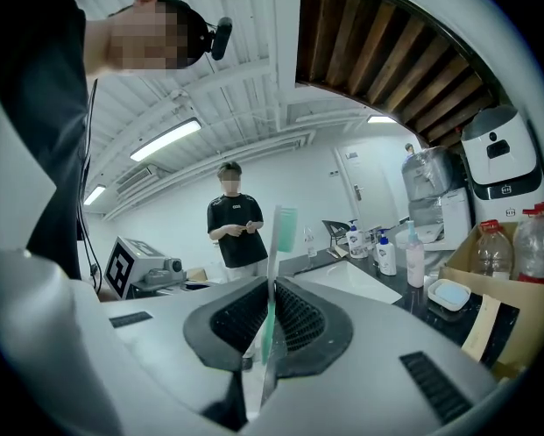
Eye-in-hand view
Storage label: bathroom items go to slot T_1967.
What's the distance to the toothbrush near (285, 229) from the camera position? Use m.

0.11 m

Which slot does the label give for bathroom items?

T_1967

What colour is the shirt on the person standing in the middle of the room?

The shirt is black.

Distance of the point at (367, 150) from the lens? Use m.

2.44 m

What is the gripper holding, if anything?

It is holding a toothbrush upright between its jaws.

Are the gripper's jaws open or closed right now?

The jaws are closed around an object.

